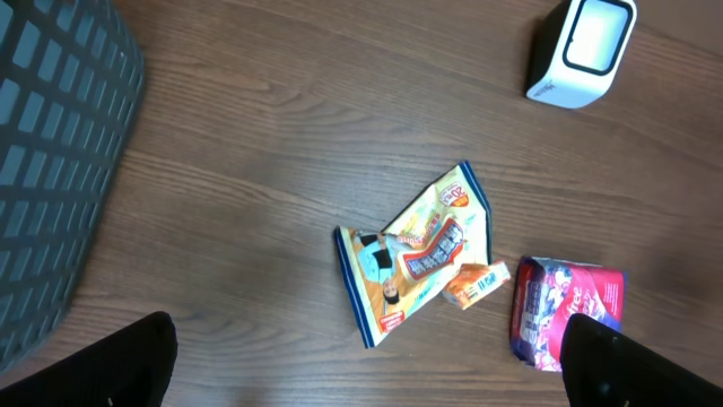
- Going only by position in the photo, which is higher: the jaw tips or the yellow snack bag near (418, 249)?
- The yellow snack bag near (418, 249).
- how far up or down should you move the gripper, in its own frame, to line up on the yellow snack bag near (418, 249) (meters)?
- 0.168 meters down.
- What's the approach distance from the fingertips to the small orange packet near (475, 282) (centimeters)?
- Approximately 27.4 centimeters.
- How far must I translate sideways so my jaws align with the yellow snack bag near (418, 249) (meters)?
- 0.065 meters to the right.
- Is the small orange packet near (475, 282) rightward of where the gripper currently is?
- Yes.
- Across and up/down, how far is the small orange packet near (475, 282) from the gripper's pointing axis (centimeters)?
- 13.0 centimeters to the right; 19.7 centimeters down.
